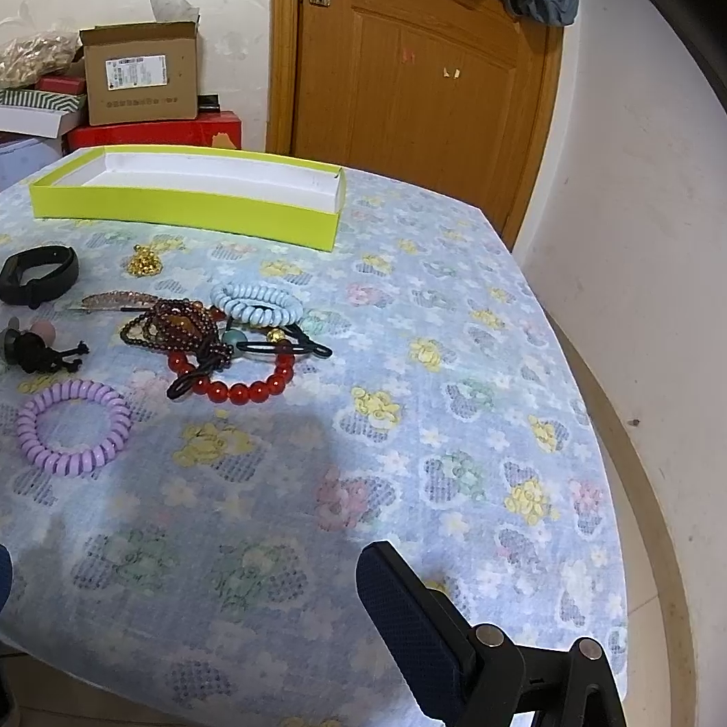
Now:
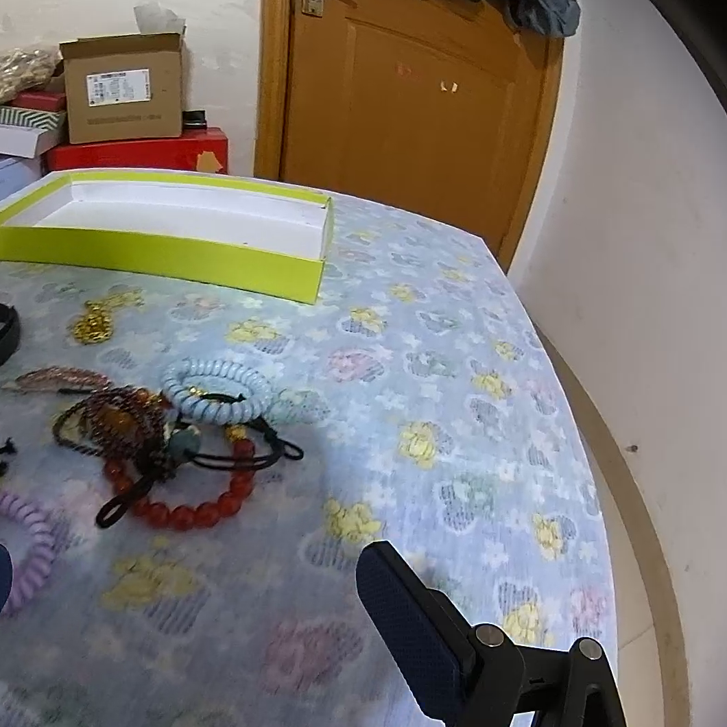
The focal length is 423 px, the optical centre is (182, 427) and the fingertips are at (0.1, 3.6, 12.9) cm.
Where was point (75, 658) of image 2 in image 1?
[154, 505]
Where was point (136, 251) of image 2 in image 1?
[175, 207]
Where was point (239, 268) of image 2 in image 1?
[266, 221]
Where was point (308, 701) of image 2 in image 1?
[356, 536]
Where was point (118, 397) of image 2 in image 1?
[177, 306]
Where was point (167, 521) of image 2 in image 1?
[226, 396]
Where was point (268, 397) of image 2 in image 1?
[301, 311]
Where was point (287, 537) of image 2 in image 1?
[324, 411]
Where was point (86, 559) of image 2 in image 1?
[158, 429]
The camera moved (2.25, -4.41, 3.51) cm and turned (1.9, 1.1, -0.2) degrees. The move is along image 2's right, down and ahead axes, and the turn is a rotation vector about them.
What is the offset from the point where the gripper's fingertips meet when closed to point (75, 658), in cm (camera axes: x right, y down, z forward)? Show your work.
Same point in image 1: (154, 505)
Lens distortion: too large to triangulate
Depth: about 12.7 cm
Right of the camera: about -3.7 cm
Down from the camera: about 8.0 cm
Offset = (right, down, depth) - fingertips = (-3.7, 8.0, 12.7) - (0.1, 3.6, 12.9) = (-3.8, 4.4, -0.2) cm
If I closed now, would that point be between the fingertips? no
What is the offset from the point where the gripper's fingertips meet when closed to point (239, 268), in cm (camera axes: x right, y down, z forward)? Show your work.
Same point in image 1: (266, 221)
Lens distortion: too large to triangulate
Depth: about 26.2 cm
Right of the camera: about 3.7 cm
Down from the camera: about -10.4 cm
Offset = (right, down, depth) - fingertips = (3.7, -10.4, 26.2) - (0.1, 3.6, 12.9) = (3.6, -14.0, 13.3) cm
If I closed now, would that point be between the fingertips? no
